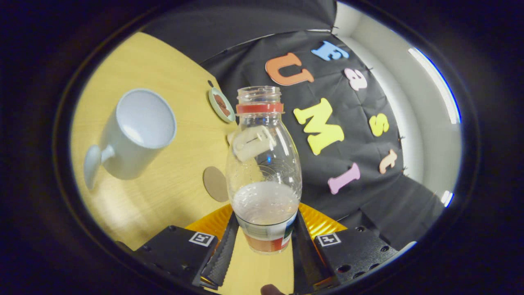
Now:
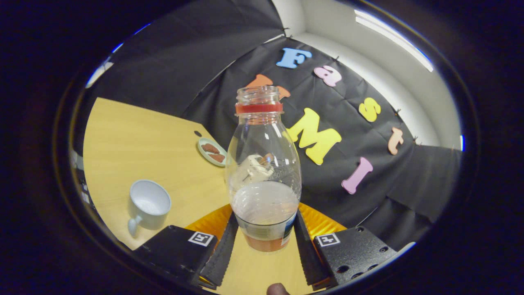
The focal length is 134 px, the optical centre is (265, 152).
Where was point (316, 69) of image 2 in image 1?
[346, 70]
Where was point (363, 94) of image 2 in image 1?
[379, 109]
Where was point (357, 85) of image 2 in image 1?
[377, 99]
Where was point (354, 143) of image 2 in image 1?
[352, 148]
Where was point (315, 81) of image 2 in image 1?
[341, 79]
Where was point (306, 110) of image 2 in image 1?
[323, 99]
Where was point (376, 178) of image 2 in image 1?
[358, 187]
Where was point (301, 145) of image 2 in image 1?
[306, 129]
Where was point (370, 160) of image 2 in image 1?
[360, 169]
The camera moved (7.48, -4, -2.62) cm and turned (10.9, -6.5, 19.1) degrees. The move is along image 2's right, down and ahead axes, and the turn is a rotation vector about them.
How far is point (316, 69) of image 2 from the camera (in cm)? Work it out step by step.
Same point in image 1: (346, 70)
Lens distortion: too large to triangulate
Depth by eye ≈ 88.2 cm
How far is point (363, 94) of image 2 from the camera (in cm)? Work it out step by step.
Same point in image 1: (379, 109)
Lens distortion: too large to triangulate
Depth by eye ≈ 81.6 cm
